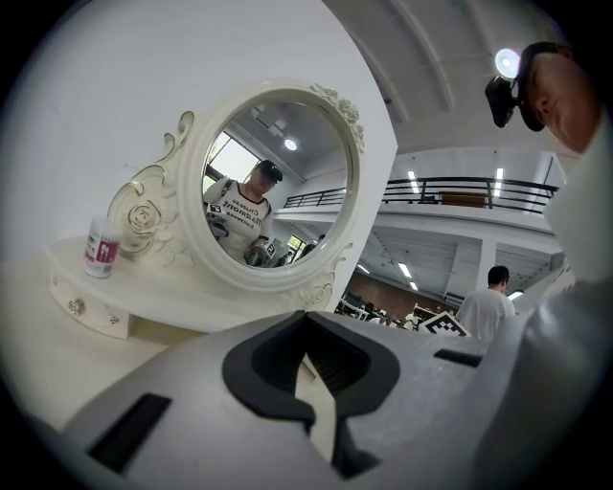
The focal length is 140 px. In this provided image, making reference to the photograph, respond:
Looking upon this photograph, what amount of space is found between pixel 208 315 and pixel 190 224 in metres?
0.214

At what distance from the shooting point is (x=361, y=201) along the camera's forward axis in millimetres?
533

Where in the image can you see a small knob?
(77, 306)

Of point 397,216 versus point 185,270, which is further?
point 397,216

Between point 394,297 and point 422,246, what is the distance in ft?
12.180

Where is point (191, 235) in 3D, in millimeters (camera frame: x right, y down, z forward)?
(-229, -12, 243)

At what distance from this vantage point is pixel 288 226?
0.426 m

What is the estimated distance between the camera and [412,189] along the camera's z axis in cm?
279.6

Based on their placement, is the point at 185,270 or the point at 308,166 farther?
the point at 308,166

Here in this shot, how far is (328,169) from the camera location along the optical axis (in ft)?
1.555

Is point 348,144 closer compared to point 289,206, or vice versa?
point 289,206

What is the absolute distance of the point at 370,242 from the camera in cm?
410.3

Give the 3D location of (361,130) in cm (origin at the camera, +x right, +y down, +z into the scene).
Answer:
(21.1, -42.6, 45.2)

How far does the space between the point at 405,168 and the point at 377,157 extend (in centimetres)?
486.2

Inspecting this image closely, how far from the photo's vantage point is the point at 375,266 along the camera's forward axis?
203.39 inches

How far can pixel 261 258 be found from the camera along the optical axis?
37.3 cm

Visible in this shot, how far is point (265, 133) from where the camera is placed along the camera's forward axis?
1.080 ft

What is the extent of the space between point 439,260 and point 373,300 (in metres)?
3.498
